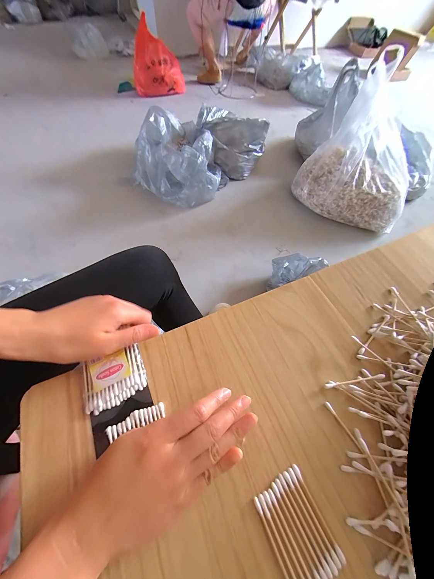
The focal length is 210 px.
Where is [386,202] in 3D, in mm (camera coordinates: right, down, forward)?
(739, -380, 937)

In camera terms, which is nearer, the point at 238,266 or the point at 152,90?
the point at 238,266

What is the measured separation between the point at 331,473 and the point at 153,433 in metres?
0.17

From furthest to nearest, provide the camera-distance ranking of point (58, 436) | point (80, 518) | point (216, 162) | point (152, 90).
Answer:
1. point (152, 90)
2. point (216, 162)
3. point (58, 436)
4. point (80, 518)

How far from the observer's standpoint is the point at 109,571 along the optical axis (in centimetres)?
17.2

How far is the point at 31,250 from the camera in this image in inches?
41.24

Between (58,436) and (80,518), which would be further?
(58,436)

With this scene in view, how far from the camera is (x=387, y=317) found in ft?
0.93

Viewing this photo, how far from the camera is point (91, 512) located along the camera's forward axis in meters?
0.16

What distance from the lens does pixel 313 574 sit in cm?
17.1

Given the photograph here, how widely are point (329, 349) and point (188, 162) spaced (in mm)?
1042

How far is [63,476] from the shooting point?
0.20 m

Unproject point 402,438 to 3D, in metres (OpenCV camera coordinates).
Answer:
(0.180, 0.145, 0.209)

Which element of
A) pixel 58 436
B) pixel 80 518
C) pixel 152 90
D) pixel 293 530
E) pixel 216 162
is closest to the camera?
pixel 80 518

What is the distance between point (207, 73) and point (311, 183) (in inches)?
70.90

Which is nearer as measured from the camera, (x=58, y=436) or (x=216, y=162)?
(x=58, y=436)

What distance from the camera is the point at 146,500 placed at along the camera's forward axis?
16.4cm

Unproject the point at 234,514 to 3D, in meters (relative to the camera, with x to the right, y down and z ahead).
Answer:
(0.016, 0.200, 0.191)

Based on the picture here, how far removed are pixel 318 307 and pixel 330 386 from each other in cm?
10.0

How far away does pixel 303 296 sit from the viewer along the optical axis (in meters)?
0.30

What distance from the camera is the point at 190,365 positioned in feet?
0.83

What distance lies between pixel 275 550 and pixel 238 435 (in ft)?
0.29

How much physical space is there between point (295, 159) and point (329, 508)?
157.7 centimetres
